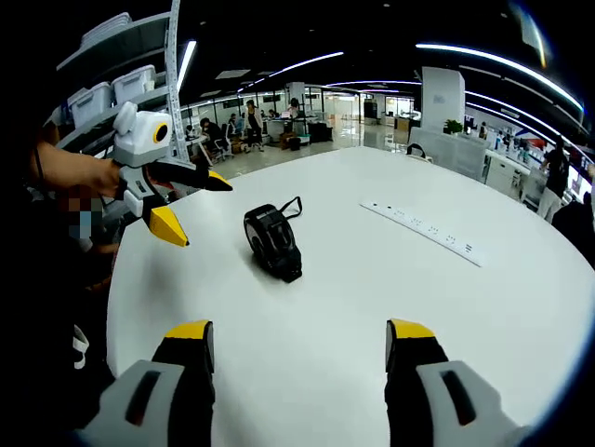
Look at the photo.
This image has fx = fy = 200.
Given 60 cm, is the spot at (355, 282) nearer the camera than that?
yes
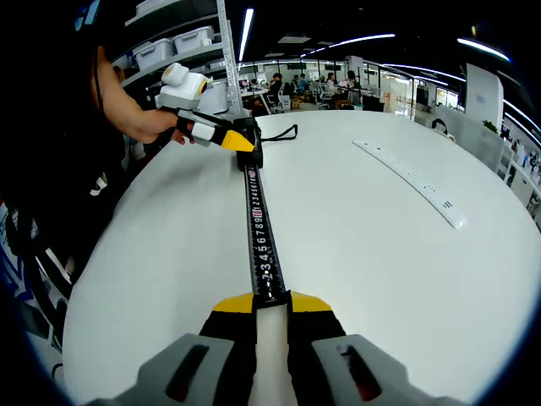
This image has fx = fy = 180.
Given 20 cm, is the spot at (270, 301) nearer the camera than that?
yes
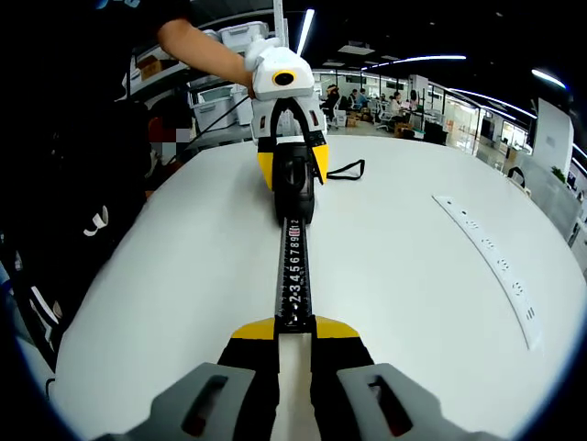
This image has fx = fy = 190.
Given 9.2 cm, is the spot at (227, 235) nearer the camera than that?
no
